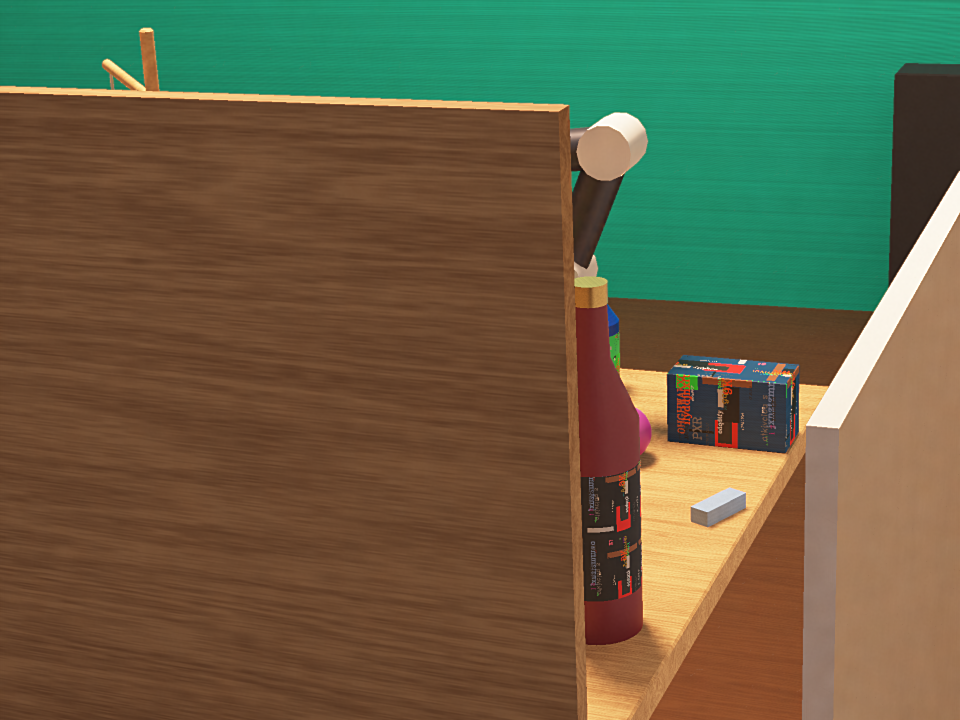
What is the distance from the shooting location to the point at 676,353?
176.54 inches

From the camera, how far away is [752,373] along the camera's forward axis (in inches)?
74.22

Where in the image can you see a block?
[718,507]

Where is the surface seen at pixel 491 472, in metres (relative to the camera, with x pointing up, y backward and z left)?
(-0.074, -1.201, -0.008)

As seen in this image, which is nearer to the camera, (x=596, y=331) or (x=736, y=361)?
(x=596, y=331)

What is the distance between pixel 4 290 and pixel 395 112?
1.125ft

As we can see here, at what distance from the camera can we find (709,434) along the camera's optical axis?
1901 millimetres

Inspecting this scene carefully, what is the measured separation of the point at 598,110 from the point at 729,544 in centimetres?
320.8

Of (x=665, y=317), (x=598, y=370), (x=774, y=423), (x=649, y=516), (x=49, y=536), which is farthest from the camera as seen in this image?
(x=665, y=317)

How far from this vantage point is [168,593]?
1336 mm

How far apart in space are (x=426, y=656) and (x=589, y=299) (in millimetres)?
326

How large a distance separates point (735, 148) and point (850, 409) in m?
3.636

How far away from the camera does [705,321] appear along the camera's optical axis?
470.8 centimetres

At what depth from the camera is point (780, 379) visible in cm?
186.5

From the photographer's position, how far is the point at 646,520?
5.701ft

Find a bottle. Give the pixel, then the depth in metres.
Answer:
[607,478], 1.461 metres

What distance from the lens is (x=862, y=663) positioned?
125.9cm

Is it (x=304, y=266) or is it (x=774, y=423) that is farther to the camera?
(x=774, y=423)

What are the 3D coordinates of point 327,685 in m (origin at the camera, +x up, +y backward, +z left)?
(-0.233, -1.309, 0.109)
